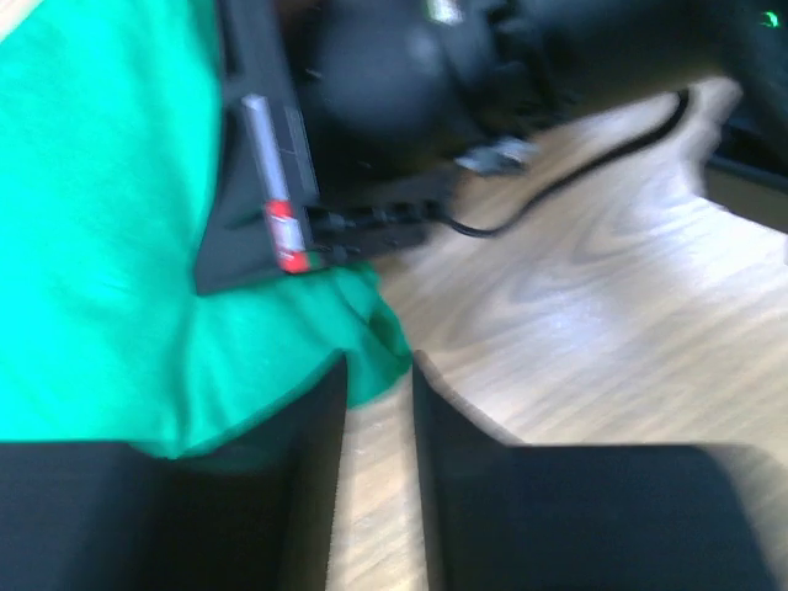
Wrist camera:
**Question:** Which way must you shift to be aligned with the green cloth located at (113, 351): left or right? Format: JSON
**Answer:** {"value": "left"}

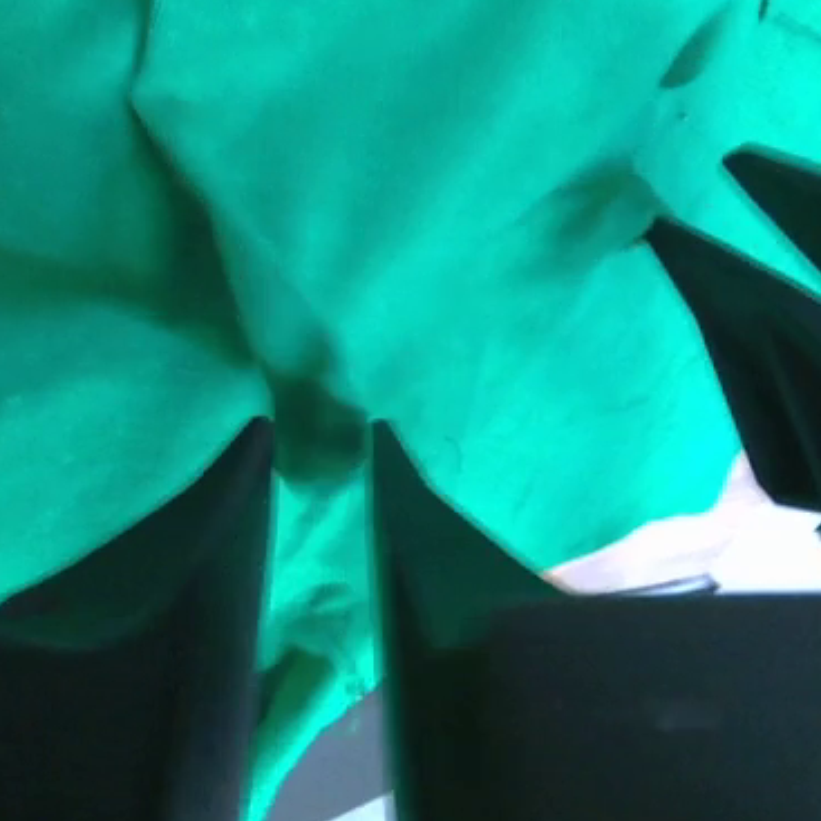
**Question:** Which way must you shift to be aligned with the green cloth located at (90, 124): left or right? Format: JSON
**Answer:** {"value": "left"}

